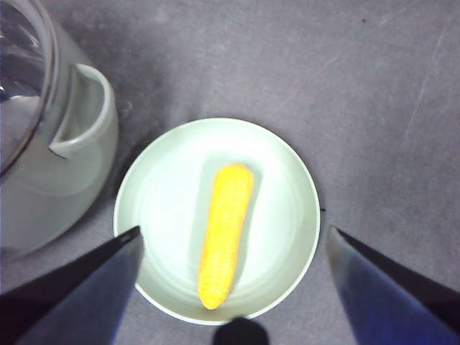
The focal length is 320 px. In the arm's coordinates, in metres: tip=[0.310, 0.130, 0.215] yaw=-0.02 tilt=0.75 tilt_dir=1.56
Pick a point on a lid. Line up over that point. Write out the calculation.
Lid: pixel (26, 47)
Going straight down, the gripper lands at: (236, 269)
Error right in the picture ≈ -0.218 m
Error up in the picture ≈ 0.217 m
Picture right, in the arm's axes = (cos(yaw), sin(yaw)) = (cos(-0.02), sin(-0.02)) = (1.000, -0.020)
Picture up, in the arm's axes = (-sin(yaw), cos(yaw)) = (0.020, 1.000)
Move = error right × picture right + error up × picture up = -0.218 × (1.000, -0.020) + 0.217 × (0.020, 1.000) = (-0.214, 0.221) m
Target = tip + move = (0.310, 0.130) + (-0.214, 0.221) = (0.096, 0.351) m
Distance to move = √((-0.214)² + 0.221²) = 0.308 m
Already lined up (within 0.02 m)? 0.308 ≥ 0.02, so no
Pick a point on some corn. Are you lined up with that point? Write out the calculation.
Corn: pixel (233, 182)
Going straight down, the gripper lands at: (236, 269)
Error right in the picture ≈ -0.003 m
Error up in the picture ≈ 0.079 m
Picture right, in the arm's axes = (cos(yaw), sin(yaw)) = (cos(-0.02), sin(-0.02)) = (1.000, -0.020)
Picture up, in the arm's axes = (-sin(yaw), cos(yaw)) = (0.020, 1.000)
Move = error right × picture right + error up × picture up = -0.003 × (1.000, -0.020) + 0.079 × (0.020, 1.000) = (-0.001, 0.079) m
Target = tip + move = (0.310, 0.130) + (-0.001, 0.079) = (0.309, 0.209) m
Distance to move = √((-0.001)² + 0.079²) = 0.079 m
Lined up (within 0.02 m)? 0.079 ≥ 0.02, so no
